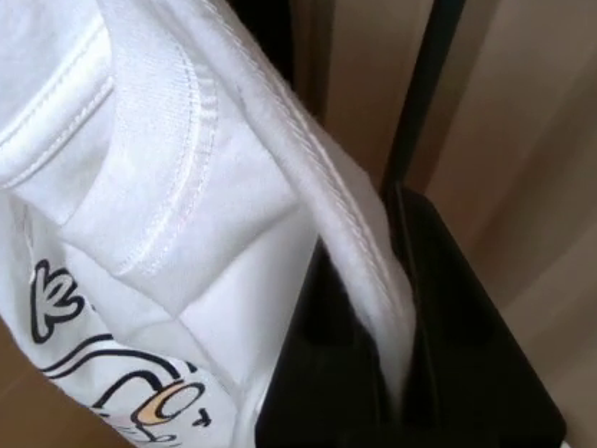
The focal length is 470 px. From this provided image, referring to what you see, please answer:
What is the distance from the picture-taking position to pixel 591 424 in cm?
94.4

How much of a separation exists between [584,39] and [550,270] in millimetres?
390

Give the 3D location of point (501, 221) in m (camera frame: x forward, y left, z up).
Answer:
(0.741, -0.336, 0.003)

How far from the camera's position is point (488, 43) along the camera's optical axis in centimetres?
53.9

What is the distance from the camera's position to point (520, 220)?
0.714 meters

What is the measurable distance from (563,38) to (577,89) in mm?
71

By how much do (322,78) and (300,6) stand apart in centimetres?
11.5

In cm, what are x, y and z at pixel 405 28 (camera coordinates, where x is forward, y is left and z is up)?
(57.5, -13.6, 24.8)

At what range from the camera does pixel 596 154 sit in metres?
0.573

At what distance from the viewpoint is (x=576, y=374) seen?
855 millimetres

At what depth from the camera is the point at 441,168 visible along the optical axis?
2.427 feet

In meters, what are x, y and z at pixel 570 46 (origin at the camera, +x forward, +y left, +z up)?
(0.508, -0.316, 0.207)

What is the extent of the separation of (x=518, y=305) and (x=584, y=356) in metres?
0.153

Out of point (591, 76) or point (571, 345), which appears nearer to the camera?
point (591, 76)

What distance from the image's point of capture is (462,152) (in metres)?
0.695

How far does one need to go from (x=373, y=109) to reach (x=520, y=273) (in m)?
0.386

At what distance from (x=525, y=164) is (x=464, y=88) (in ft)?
0.495

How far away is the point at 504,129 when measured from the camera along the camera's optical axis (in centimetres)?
62.7

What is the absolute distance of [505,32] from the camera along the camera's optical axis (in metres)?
0.521
